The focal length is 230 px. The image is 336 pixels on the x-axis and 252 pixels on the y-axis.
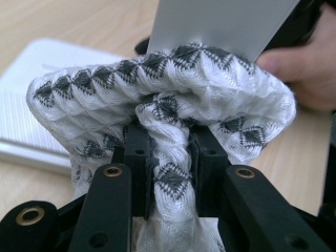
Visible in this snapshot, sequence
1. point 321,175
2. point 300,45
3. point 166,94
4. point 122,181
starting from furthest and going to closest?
point 321,175, point 300,45, point 166,94, point 122,181

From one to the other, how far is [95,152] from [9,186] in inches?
3.25

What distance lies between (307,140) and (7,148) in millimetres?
255

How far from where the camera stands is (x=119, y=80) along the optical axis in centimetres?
8.6

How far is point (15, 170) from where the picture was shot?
0.480 feet

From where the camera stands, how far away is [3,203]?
134 mm

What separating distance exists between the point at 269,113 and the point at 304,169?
142 millimetres

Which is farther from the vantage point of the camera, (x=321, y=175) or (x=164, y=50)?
(x=321, y=175)

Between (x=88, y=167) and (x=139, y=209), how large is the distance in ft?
0.139

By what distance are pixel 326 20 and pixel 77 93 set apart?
0.579 feet

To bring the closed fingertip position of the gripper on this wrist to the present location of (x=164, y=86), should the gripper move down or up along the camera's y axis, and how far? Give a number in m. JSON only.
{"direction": "up", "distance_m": 0.022}

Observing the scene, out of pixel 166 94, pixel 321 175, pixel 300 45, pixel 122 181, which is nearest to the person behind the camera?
pixel 122 181

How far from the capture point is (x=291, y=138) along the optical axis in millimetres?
228

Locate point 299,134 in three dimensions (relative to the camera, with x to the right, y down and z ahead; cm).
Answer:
(12.7, 0.9, 23.3)

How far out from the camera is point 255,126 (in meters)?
0.101

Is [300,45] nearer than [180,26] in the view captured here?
No

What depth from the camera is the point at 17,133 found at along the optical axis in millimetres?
143

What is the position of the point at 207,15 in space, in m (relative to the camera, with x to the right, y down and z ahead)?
(0.014, -0.039, 0.082)

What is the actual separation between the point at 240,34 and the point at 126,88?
0.047 m

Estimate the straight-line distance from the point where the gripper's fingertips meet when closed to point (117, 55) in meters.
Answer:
0.131

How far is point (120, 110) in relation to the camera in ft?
0.306

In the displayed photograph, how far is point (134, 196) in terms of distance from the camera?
78 millimetres

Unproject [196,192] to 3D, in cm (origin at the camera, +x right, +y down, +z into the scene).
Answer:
(1.0, 2.4, 8.2)

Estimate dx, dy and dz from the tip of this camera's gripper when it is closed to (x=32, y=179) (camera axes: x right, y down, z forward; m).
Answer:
(-0.091, 0.029, 0.032)

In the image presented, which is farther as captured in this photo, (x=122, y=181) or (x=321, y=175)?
(x=321, y=175)

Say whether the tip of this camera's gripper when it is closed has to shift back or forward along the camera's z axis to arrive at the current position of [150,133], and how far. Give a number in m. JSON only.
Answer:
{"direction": "back", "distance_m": 0.025}

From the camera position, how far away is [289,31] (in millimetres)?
162
